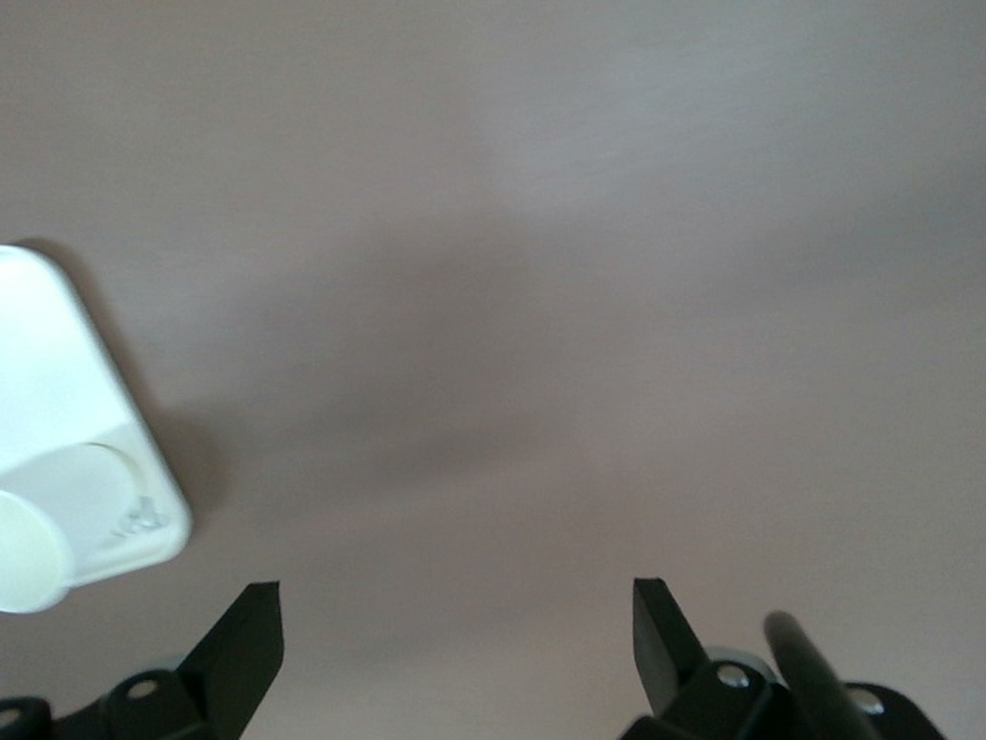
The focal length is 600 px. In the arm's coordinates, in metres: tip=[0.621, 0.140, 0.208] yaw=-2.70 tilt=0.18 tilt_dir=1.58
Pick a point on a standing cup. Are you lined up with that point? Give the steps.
Standing cup: at (28, 554)
Going straight down, the gripper lands at: (501, 374)
Offset right in the picture ≈ -0.247 m
Offset up in the picture ≈ -0.073 m
Picture right, in the arm's axes = (cos(yaw), sin(yaw)) = (cos(-2.70), sin(-2.70)) = (-0.904, -0.427)
Picture up, in the arm's axes = (-sin(yaw), cos(yaw)) = (0.427, -0.904)
Move = offset right * picture right + offset up * picture up = -0.247 * (-0.904, -0.427) + (-0.073) * (0.427, -0.904) = (0.192, 0.171) m
New position = tip + move = (0.621, 0.140) + (0.192, 0.171) = (0.813, 0.311) m
Length of the move = sqrt(0.192^2 + 0.171^2) = 0.257 m
Lined up (within 0.02 m)? 0.257 >= 0.02, so no
